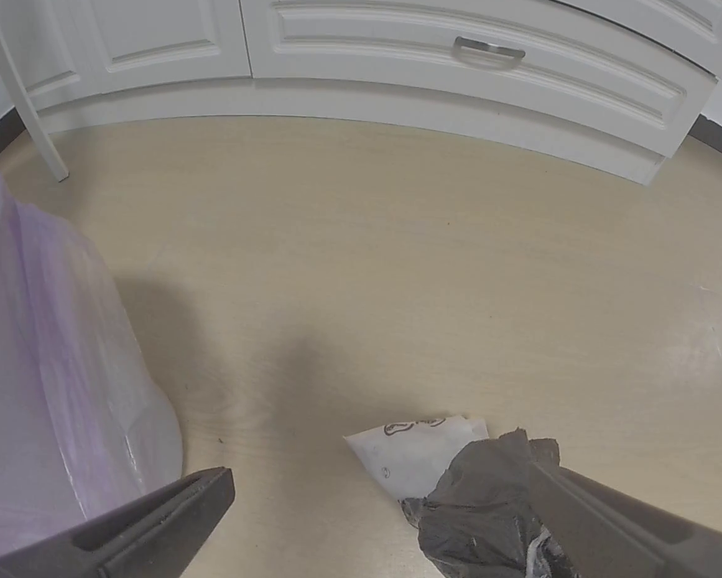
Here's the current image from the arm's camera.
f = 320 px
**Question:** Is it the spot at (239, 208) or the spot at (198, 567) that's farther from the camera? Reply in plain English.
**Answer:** It would be the spot at (239, 208).

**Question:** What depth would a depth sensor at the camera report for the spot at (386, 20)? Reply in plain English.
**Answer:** About 413 mm from the camera.

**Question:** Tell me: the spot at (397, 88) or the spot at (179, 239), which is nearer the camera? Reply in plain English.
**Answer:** The spot at (179, 239) is closer to the camera.

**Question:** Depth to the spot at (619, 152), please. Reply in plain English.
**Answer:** 475 mm.

